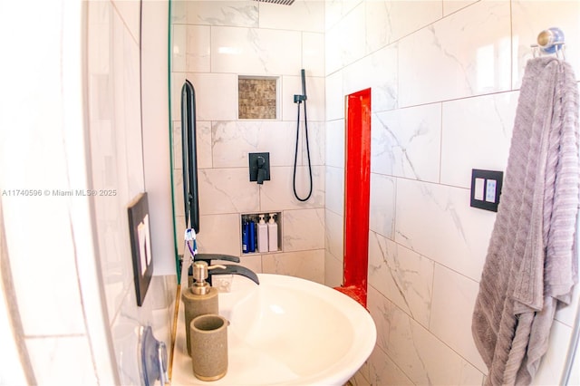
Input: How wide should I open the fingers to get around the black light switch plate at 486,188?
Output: About 0.11 metres.
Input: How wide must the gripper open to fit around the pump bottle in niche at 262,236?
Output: About 0.05 metres.
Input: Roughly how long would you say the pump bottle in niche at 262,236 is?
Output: About 0.20 metres.
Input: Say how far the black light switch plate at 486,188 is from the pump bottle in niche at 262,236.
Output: About 1.27 metres.
